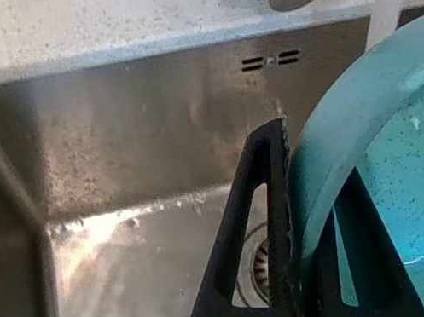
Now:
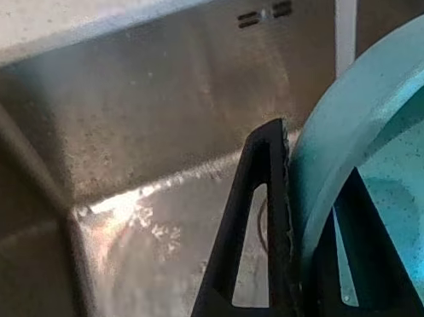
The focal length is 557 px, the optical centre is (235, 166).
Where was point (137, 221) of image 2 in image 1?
[112, 244]
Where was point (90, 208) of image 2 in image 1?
[64, 226]
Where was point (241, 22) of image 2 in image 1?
[245, 66]
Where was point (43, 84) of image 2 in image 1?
[31, 106]
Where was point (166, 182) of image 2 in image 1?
[146, 208]
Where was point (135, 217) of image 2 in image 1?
[110, 240]
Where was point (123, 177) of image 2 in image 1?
[102, 199]
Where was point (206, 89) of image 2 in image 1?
[199, 126]
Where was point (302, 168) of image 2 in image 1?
on the gripper
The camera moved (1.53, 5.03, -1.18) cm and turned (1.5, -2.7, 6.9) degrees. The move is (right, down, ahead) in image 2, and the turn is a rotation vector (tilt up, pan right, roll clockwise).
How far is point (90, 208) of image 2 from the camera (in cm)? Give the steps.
Match in image 1: (64, 226)
Lens distortion: small
Without the rotation = (64, 226) rotated by (-1.5, 2.7, -6.9) degrees = (101, 258)
Disparity in y = 258 - 208 = 50 px
Pixels from centre = 258 - 166 = 92 px
Depth = (focal length * move down - pixels from centre * move ahead) / disparity = (557 * 5.03 - 92 * (-1.18)) / 50 = (2801.71 - (-108.56)) / 50 = 2910.27 / 50 = 58.2 cm
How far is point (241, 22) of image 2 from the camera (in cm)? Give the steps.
Match in image 1: (245, 66)
Lens distortion: small
Without the rotation = (245, 66) rotated by (-1.5, 2.7, -6.9) degrees = (260, 79)
Disparity in y = 79 - 22 = 57 px
Pixels from centre = 79 - 166 = -87 px
Depth = (focal length * move down - pixels from centre * move ahead) / disparity = (557 * 5.03 - (-87) * (-1.18)) / 57 = (2801.71 - 102.66) / 57 = 2699.05 / 57 = 47.4 cm
